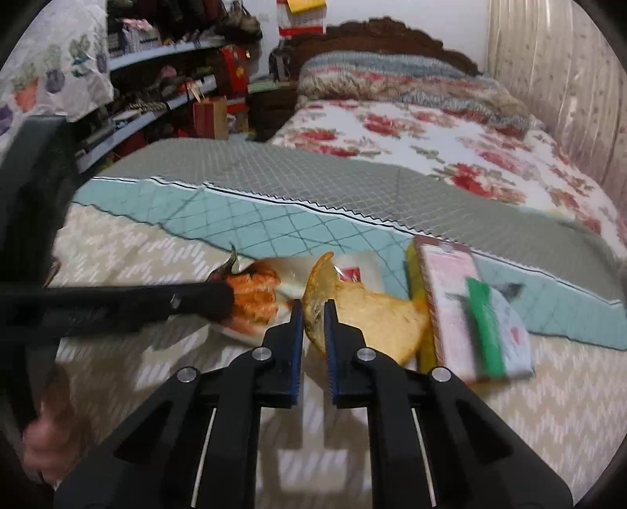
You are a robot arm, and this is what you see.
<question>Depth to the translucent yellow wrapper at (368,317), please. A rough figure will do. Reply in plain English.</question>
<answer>The depth is 0.14 m.</answer>
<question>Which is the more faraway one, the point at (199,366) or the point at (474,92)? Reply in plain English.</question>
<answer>The point at (474,92).</answer>
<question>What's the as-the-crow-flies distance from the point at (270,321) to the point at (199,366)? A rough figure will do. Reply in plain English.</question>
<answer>About 0.06 m.</answer>
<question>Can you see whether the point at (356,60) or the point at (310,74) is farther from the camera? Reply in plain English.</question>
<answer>Probably the point at (356,60).</answer>
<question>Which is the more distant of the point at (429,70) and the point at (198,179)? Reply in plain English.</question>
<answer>The point at (429,70) is deeper.</answer>
